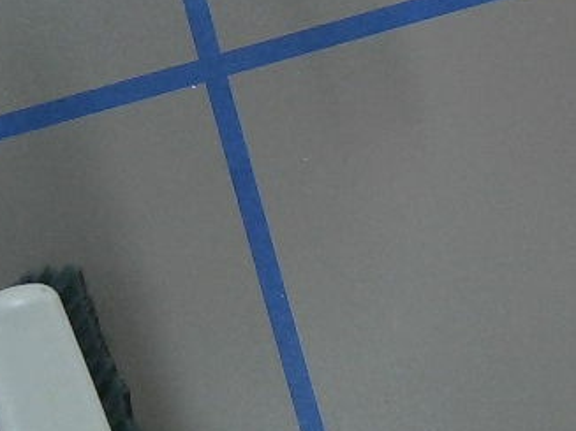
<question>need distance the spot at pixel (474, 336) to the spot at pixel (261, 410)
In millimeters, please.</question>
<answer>It's about 97 millimeters.</answer>
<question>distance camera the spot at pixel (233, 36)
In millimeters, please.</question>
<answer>346 millimeters.</answer>
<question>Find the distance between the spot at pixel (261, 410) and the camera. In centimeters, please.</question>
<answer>Approximately 35 centimeters.</answer>
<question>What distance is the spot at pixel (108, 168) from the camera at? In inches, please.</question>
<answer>14 inches or so.</answer>
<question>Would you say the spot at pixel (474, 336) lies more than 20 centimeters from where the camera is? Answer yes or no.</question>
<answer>yes</answer>
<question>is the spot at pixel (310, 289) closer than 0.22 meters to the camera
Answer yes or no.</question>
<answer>no</answer>
